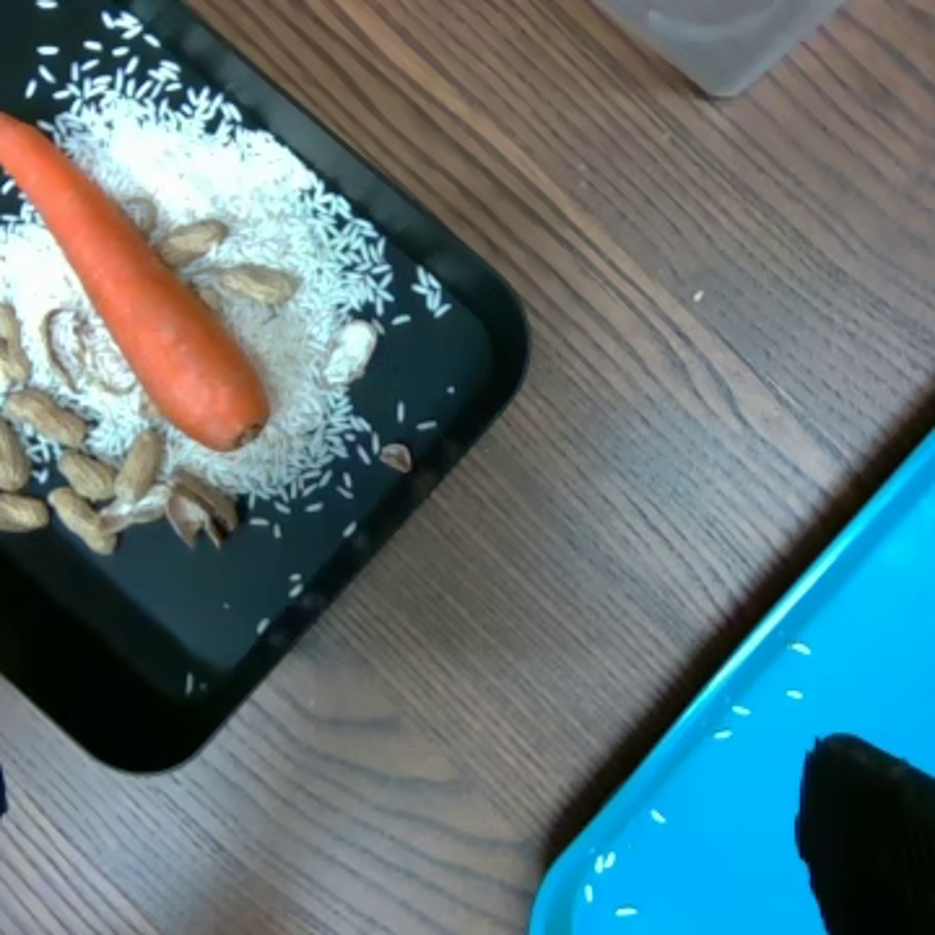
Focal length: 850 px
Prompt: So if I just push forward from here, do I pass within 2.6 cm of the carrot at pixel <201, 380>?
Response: No

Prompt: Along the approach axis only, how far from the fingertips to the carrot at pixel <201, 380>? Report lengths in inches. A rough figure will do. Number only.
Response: 6

